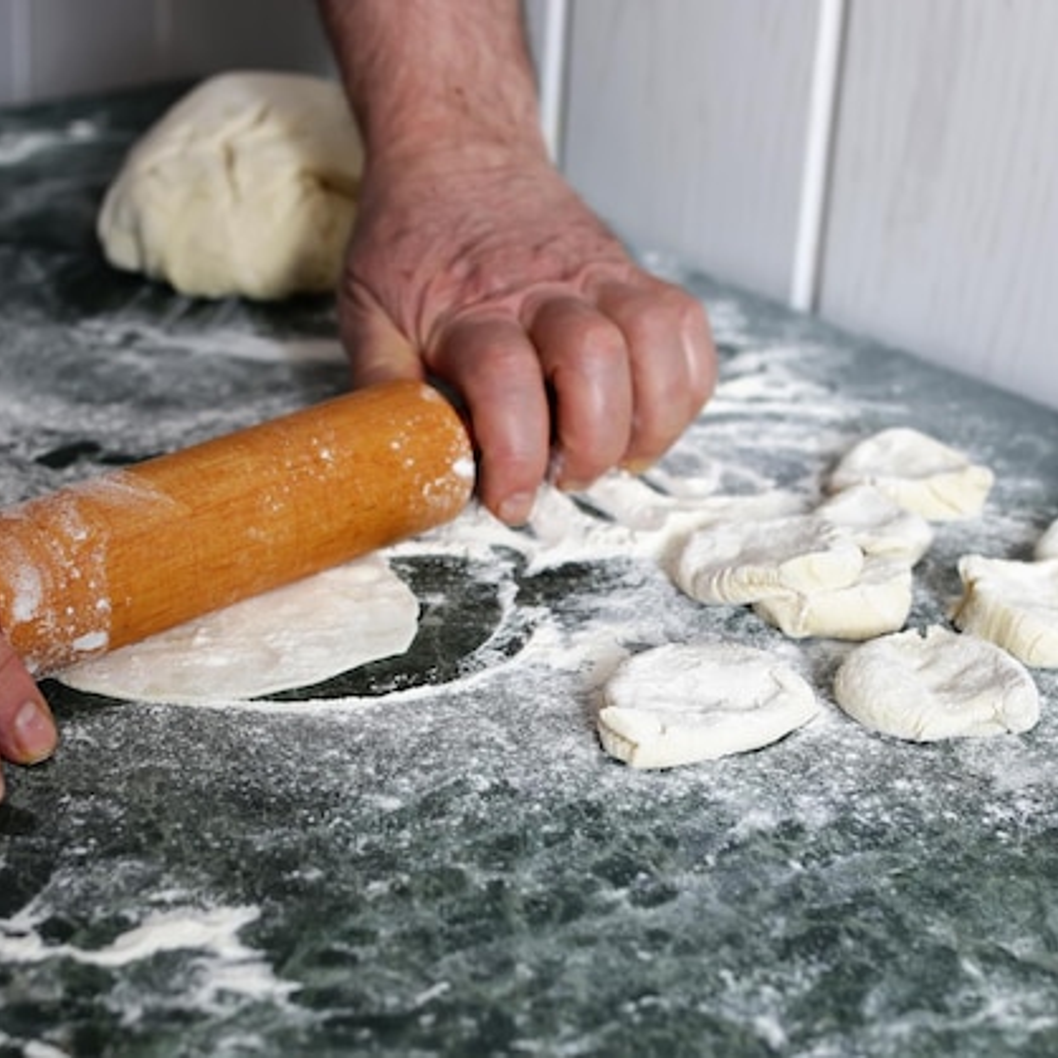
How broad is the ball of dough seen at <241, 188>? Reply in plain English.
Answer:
The ball of dough seen at <241, 188> has a width of 12.2 cm.
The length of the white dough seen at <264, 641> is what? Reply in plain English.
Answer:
Based on the photo, the length of the white dough seen at <264, 641> is estimated at 11.9 cm.
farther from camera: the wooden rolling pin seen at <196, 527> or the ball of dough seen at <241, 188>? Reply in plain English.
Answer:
Measured from the camera, the farther of the wooden rolling pin seen at <196, 527> and the ball of dough seen at <241, 188> is the ball of dough.
